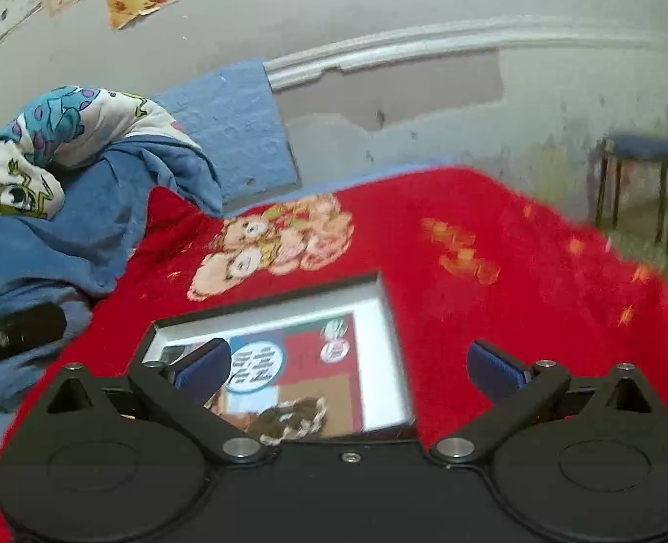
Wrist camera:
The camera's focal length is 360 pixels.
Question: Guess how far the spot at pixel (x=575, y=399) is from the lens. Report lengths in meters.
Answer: about 0.074 m

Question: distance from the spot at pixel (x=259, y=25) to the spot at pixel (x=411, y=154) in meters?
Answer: about 0.612 m

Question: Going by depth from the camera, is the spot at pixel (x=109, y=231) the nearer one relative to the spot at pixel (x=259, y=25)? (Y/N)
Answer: Y

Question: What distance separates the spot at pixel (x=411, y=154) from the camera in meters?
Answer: about 1.076 m

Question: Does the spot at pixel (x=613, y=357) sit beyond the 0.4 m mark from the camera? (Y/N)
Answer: N

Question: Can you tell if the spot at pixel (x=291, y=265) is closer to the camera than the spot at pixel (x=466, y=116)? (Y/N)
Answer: Y

